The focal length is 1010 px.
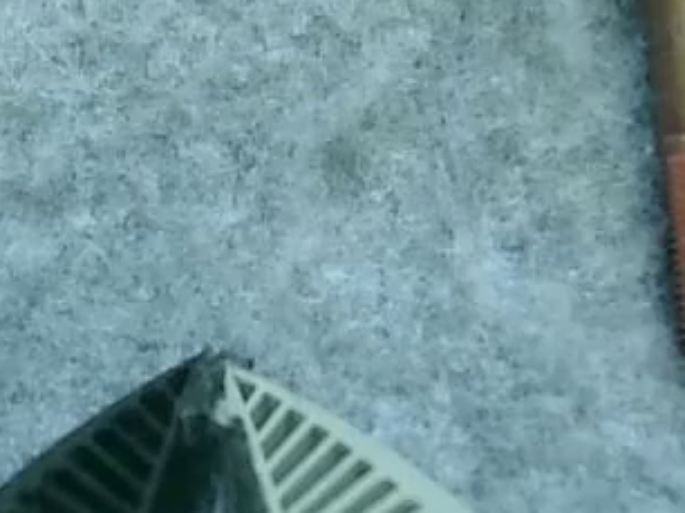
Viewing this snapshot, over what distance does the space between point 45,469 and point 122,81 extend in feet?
0.193

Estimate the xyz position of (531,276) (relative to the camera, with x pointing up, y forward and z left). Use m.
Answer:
(-0.003, 0.140, -0.026)

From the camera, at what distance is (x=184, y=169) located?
140mm

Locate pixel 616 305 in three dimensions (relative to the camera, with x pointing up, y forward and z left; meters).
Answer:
(-0.007, 0.139, -0.037)

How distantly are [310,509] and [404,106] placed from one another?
6.2 cm

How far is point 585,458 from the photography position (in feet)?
0.452

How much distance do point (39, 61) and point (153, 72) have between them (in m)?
0.017

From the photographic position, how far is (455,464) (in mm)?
137

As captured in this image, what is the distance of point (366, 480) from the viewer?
10.6 cm

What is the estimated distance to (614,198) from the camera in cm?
14.0

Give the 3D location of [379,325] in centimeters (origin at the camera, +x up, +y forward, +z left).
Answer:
(-0.9, 13.9, -0.5)

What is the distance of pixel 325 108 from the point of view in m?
0.141

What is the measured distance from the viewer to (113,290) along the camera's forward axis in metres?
0.139

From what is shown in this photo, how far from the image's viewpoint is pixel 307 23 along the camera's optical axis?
142 mm

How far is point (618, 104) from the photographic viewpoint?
0.464 ft

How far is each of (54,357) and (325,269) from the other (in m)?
0.039

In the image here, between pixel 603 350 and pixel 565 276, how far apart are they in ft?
0.036
